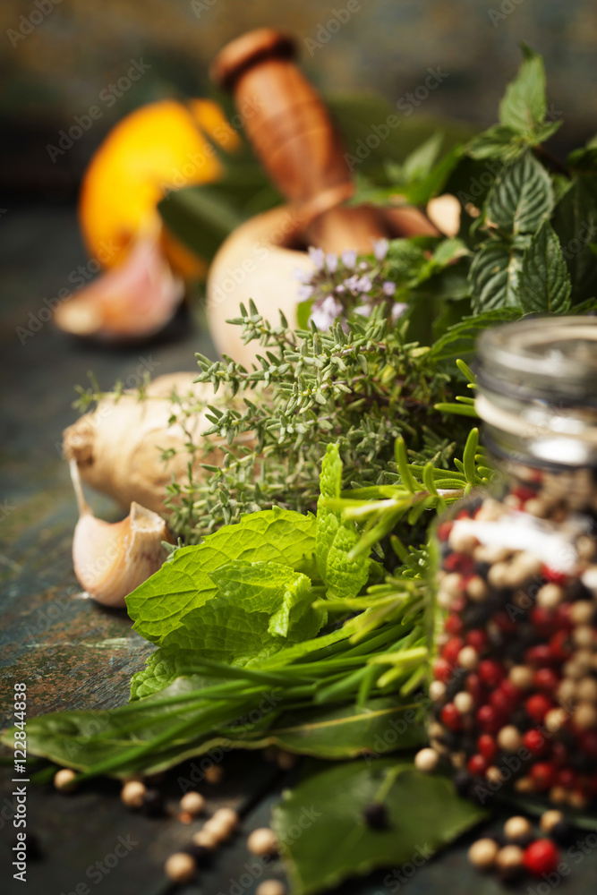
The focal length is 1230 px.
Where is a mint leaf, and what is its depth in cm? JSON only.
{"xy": [214, 554], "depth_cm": 27.4}
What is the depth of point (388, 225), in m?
0.400
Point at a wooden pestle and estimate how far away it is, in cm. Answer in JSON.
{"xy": [302, 146], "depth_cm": 39.8}
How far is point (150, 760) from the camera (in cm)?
24.6
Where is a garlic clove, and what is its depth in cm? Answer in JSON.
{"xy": [116, 549], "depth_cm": 30.7}
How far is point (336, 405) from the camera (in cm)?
29.8
